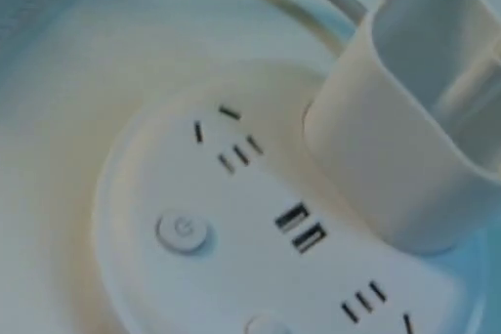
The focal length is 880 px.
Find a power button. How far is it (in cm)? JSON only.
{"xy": [181, 227], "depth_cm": 27.0}
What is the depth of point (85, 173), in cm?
30.4
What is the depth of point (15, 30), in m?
0.315
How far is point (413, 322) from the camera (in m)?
0.277
